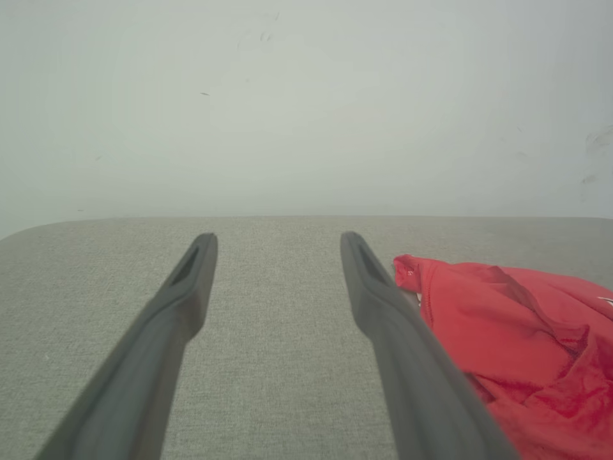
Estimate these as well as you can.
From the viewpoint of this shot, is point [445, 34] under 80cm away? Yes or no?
Yes
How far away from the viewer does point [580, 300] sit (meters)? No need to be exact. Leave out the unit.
0.24
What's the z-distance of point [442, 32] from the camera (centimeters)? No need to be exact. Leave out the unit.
53
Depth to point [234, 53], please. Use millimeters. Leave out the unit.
504
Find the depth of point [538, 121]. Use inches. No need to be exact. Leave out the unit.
25
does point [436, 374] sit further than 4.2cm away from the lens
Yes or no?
Yes
